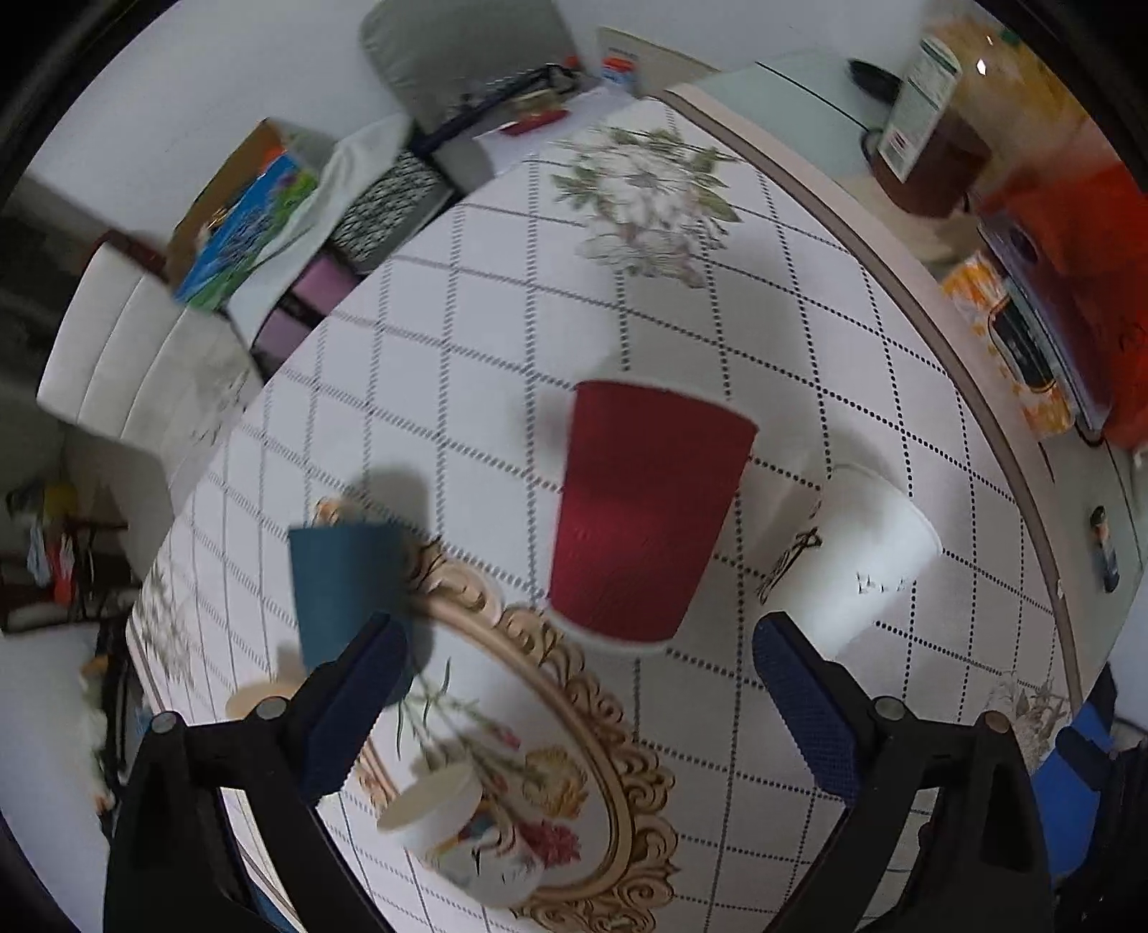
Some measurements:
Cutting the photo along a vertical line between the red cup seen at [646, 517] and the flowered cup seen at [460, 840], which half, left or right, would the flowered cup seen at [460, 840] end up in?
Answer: left
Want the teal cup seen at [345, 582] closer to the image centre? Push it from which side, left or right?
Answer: left
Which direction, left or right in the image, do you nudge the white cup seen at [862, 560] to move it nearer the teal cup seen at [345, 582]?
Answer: left
